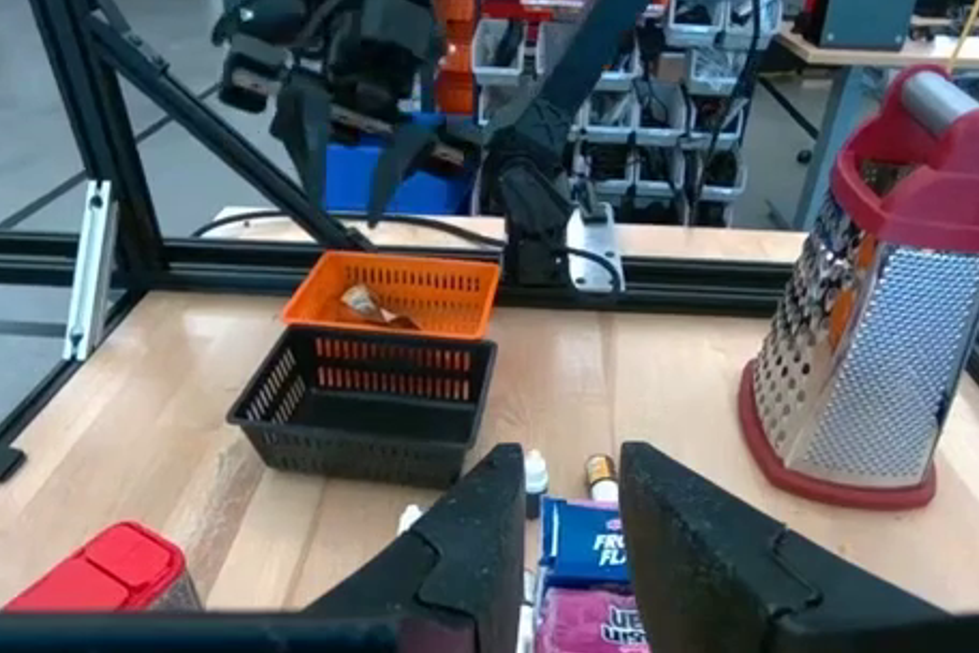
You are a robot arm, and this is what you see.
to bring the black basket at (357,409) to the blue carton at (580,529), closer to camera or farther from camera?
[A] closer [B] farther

[A]

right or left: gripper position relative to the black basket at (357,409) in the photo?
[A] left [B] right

[B]

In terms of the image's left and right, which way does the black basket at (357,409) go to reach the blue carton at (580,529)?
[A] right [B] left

[A]

